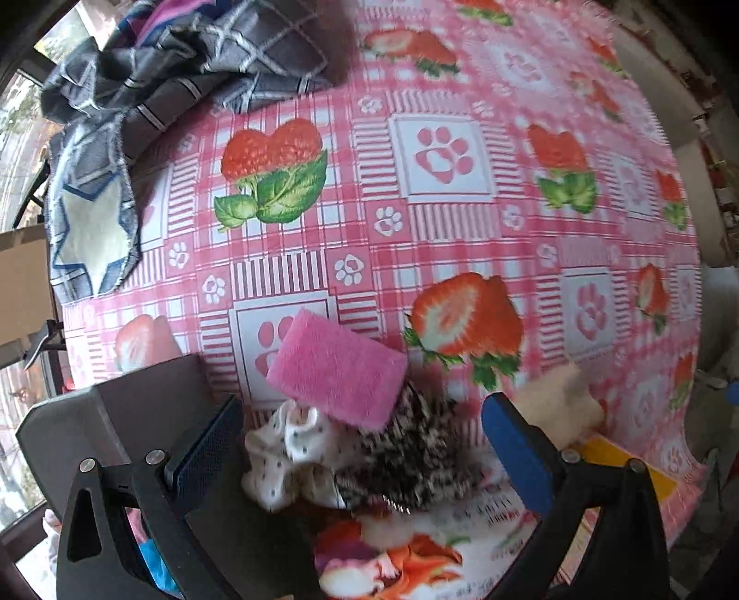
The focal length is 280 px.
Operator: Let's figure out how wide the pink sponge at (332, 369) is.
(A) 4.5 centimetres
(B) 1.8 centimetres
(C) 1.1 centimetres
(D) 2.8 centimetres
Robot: (A) 4.5 centimetres
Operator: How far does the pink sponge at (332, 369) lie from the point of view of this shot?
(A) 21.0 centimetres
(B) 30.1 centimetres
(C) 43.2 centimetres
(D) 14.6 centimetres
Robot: (D) 14.6 centimetres
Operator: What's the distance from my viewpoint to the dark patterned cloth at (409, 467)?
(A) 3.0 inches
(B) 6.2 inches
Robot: (B) 6.2 inches
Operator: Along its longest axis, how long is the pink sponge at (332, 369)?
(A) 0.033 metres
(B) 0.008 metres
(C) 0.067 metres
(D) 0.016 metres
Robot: (C) 0.067 metres
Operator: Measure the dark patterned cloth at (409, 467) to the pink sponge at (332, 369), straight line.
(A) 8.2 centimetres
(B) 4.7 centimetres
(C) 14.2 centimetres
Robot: (A) 8.2 centimetres
